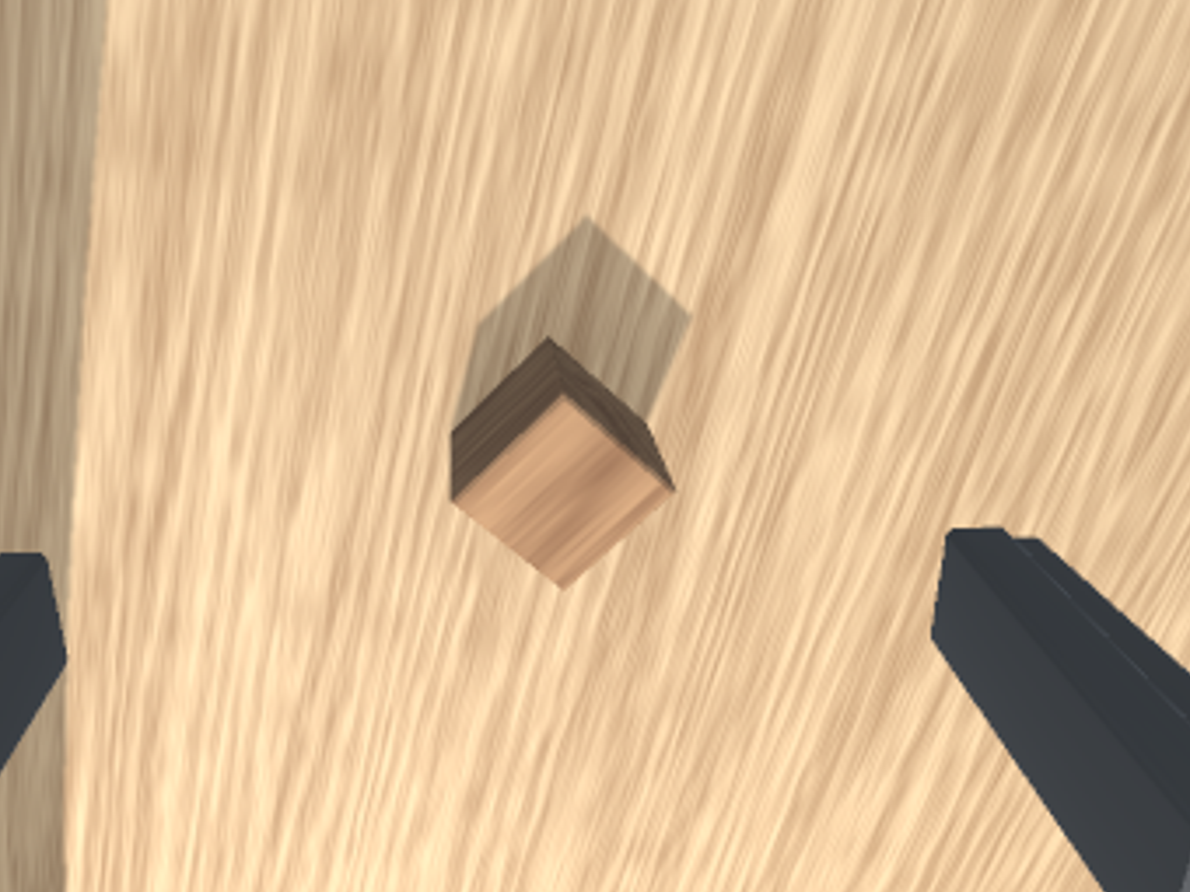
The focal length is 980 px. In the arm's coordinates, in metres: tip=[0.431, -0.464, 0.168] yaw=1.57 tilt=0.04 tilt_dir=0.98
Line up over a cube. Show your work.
Cube: pixel (558, 466)
Spot straight below the gripper: (465, 219)
Offset right in the picture ≈ 0.020 m
Offset up in the picture ≈ -0.051 m
Picture right, in the arm's axes = (cos(yaw), sin(yaw)) = (cos(1.57), sin(1.57)) = (0.001, 1.000)
Picture up, in the arm's axes = (-sin(yaw), cos(yaw)) = (-1.000, 0.001)
Move = offset right × picture right + offset up × picture up = 0.020 × (0.001, 1.000) + (-0.051) × (-1.000, 0.001) = (0.051, 0.020) m
New position = tip + move = (0.431, -0.464) + (0.051, 0.020) = (0.482, -0.444) m
Length of the move = √(0.051² + 0.020²) = 0.055 m
Already lined up (within 0.02 m)? 0.055 ≥ 0.02, so no
